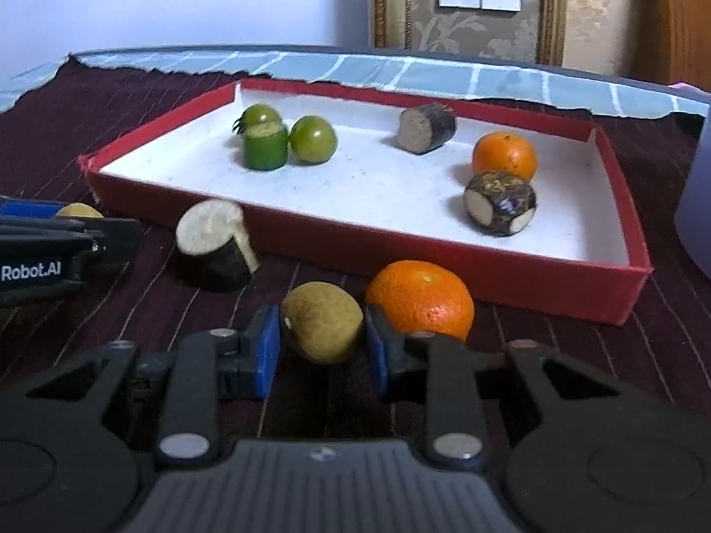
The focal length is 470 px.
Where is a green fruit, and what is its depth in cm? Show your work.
Pixel: (313, 136)
Edge pixels: (296, 122), (330, 157)
Size in the image = √((330 - 296)² + (157 - 122)²) = 49 px
Actual size ≈ 3.5 cm
Depth = focal length · actual size / size in the image = 470 · 3.5 / 49 = 33.6 cm
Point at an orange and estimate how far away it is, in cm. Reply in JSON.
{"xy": [417, 294], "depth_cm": 16.8}
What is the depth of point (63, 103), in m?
0.524
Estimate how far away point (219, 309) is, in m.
0.210
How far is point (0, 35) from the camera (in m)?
1.009
